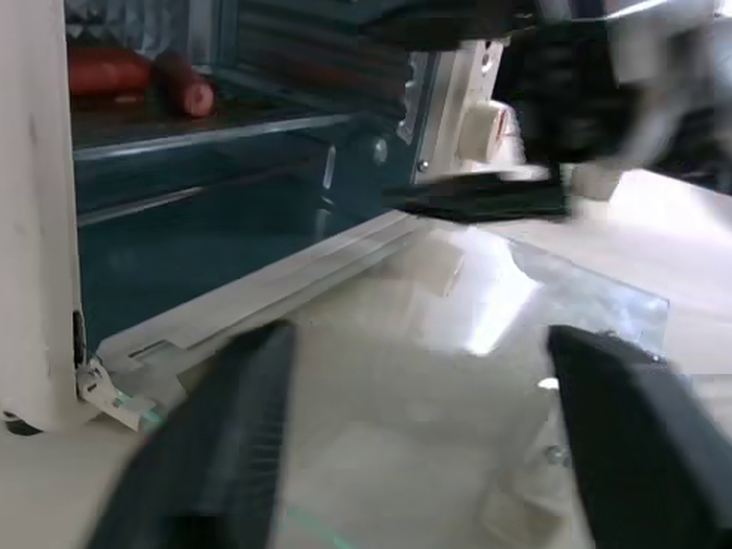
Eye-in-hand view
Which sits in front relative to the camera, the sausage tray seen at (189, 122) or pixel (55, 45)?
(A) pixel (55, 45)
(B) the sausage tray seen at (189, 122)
A
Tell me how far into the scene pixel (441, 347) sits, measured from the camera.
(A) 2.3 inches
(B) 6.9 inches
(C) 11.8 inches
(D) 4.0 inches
C
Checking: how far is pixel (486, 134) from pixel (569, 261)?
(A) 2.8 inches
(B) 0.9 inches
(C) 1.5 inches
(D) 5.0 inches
D
